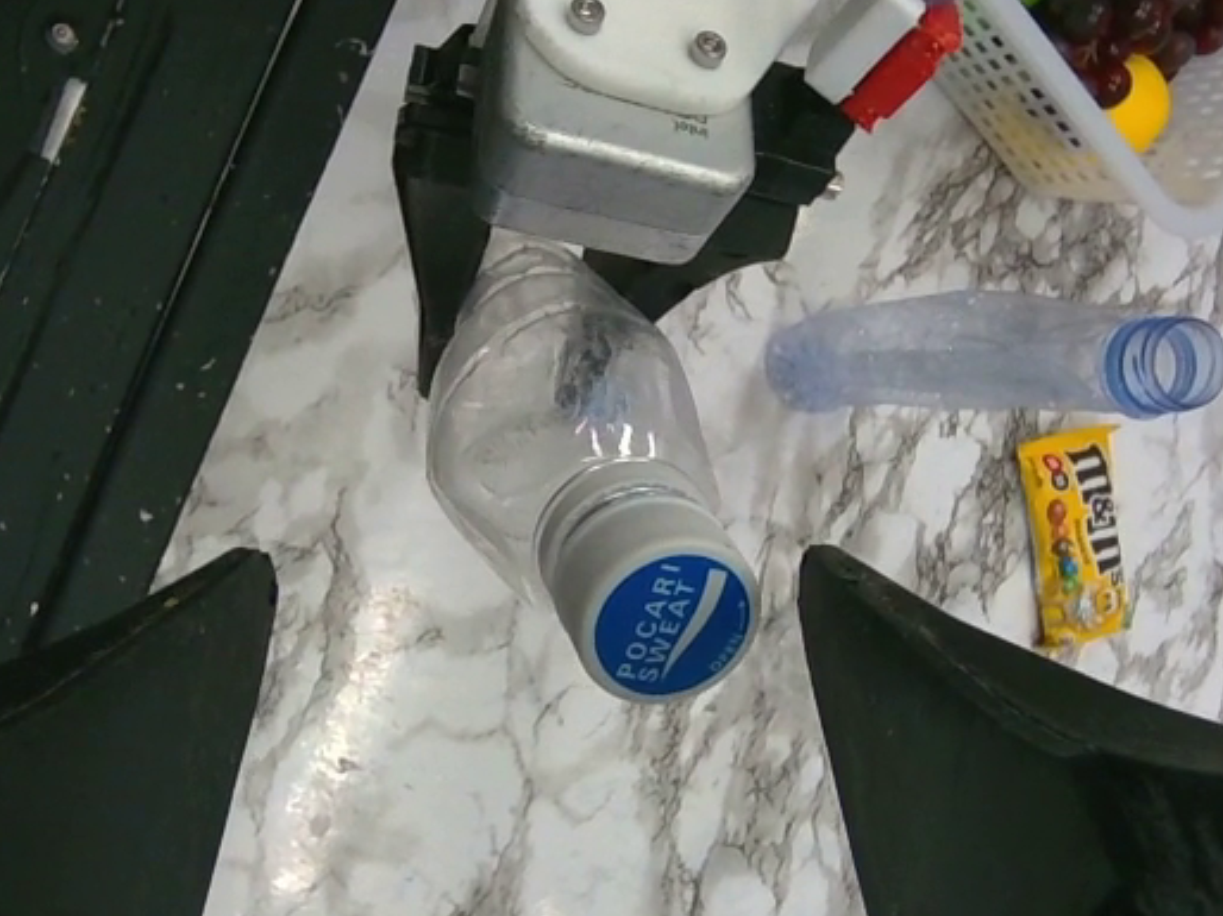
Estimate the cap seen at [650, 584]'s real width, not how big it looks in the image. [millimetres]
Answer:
28 millimetres
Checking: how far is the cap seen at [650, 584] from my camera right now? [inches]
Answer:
5.4 inches
